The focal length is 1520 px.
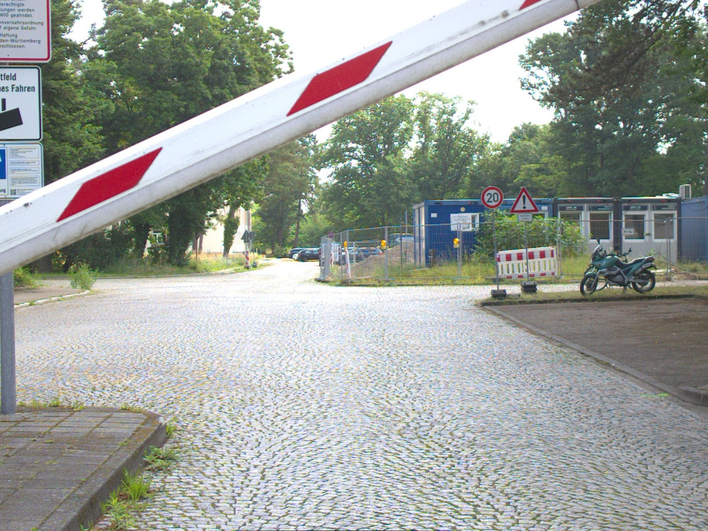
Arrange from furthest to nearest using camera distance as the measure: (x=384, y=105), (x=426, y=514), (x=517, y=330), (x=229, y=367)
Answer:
(x=517, y=330)
(x=229, y=367)
(x=426, y=514)
(x=384, y=105)

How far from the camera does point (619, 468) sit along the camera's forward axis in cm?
1106

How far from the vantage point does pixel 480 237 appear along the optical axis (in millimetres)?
57709

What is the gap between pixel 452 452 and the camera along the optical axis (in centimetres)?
1159

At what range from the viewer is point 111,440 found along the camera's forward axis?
34.3 feet

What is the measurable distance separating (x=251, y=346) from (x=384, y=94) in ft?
63.7

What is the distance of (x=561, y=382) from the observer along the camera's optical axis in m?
18.0

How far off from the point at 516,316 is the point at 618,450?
71.3ft

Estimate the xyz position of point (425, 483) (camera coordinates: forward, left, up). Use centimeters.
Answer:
(1028, -49, -147)

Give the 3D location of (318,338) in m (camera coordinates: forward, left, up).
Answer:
(24.71, 0.58, -1.18)

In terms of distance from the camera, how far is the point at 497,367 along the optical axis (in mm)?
19904

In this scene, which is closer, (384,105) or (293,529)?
(384,105)

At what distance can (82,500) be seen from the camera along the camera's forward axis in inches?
321

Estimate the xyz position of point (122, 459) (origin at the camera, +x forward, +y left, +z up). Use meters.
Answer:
(9.65, 1.48, -1.23)

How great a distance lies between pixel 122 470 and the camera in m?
9.30

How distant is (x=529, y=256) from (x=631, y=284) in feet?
34.1

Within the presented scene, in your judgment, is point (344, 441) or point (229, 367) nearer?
point (344, 441)

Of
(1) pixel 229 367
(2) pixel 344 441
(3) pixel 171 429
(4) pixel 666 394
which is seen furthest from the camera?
(1) pixel 229 367

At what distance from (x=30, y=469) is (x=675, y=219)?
2109 inches

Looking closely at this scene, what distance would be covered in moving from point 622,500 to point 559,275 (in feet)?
132

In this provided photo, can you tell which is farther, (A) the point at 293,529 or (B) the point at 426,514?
(B) the point at 426,514

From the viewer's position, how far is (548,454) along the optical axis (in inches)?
460

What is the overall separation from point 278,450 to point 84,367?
7386 mm
